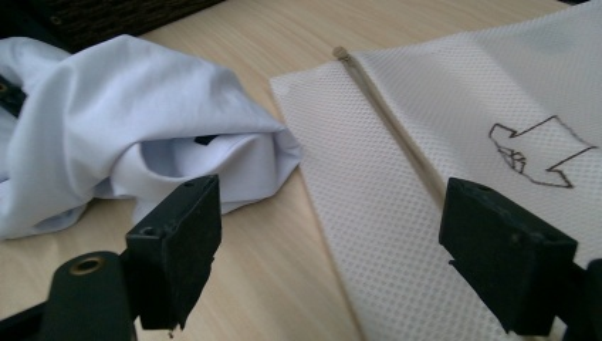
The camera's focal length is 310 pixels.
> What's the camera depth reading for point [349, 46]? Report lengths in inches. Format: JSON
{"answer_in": 12}
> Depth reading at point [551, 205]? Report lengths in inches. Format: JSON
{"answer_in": 7}
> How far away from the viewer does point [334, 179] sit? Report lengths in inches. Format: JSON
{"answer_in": 8}
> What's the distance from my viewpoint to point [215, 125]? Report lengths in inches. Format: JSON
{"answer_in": 6}
